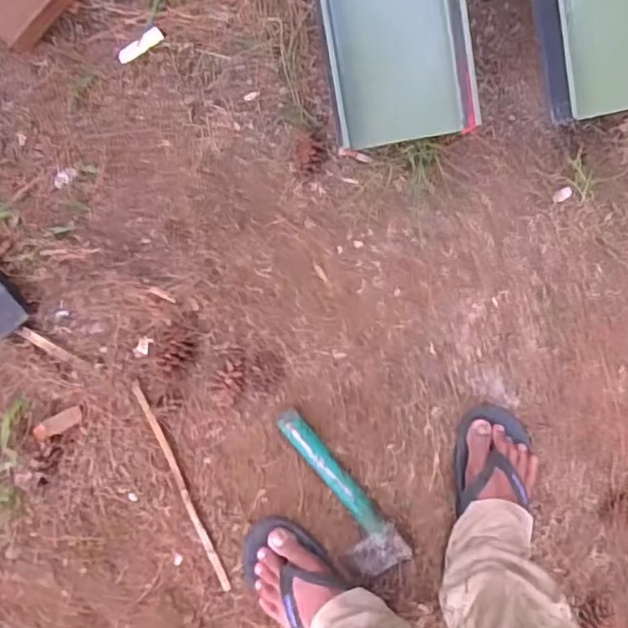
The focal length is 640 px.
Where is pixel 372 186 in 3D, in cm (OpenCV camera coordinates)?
(7.6, -16.8, 84.3)

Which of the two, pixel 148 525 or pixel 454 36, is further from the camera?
pixel 148 525

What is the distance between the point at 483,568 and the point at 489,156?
52.4 cm

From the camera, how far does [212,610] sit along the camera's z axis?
0.891m

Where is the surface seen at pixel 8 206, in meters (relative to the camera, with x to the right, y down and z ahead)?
(-0.403, -0.142, 0.844)

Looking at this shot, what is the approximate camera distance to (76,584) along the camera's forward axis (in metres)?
0.899

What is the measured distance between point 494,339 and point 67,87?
65.9 cm

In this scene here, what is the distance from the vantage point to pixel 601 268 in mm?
865

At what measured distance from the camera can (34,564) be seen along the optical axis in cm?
88.6

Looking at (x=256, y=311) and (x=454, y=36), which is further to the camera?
(x=256, y=311)

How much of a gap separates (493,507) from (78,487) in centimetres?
55.9

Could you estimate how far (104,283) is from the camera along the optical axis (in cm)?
86.4

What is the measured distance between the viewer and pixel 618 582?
0.920 m

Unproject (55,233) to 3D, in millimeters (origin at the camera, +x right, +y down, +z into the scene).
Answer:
(-345, -107, 853)

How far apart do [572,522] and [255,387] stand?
0.490 m

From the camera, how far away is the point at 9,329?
2.768 feet

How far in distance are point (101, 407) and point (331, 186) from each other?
42.9 cm

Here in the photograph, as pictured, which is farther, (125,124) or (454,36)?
(125,124)

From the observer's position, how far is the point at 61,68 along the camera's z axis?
2.695 feet

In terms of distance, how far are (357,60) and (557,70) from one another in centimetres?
22.2

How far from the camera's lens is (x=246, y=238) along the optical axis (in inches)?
33.70
